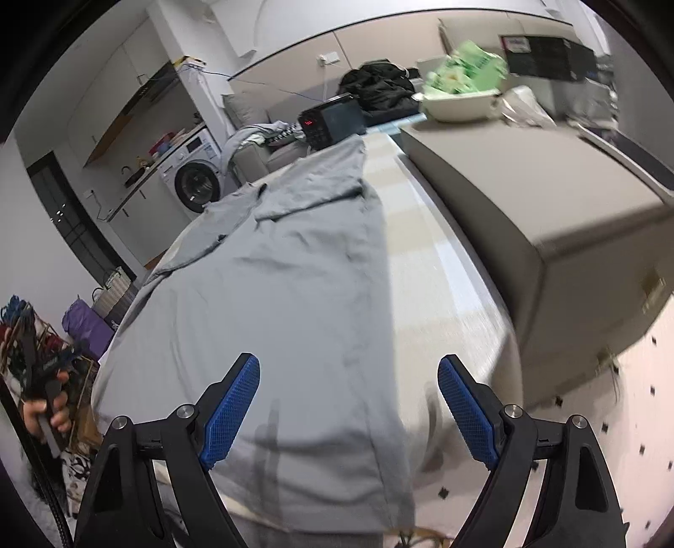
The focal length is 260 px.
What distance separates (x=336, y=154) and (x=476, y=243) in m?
0.43

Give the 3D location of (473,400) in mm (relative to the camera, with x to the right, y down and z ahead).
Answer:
(45, 38, 76)

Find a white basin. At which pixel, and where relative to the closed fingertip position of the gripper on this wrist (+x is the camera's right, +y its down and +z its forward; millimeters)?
(459,106), offset (152, -283, 123)

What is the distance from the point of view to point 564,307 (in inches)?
5.70

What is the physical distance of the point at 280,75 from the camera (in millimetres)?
1696

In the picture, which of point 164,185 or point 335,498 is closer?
point 335,498

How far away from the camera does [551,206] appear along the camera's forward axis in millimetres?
118

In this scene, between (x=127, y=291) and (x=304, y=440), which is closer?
(x=304, y=440)

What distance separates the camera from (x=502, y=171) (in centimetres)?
16.6

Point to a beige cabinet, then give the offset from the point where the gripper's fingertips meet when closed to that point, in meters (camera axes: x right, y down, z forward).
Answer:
(527, 202), offset (0.118, -0.094, 0.000)

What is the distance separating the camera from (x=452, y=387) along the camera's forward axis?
0.304 ft

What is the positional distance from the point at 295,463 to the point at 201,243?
0.48 m

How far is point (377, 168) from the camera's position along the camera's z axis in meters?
0.39

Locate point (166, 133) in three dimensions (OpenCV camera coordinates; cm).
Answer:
(-191.4, -167.7, 185.7)

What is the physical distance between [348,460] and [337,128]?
1127 mm

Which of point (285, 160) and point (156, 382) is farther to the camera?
point (285, 160)

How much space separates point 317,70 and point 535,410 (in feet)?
8.75

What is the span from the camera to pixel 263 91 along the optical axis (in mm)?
1770

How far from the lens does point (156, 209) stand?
2121mm
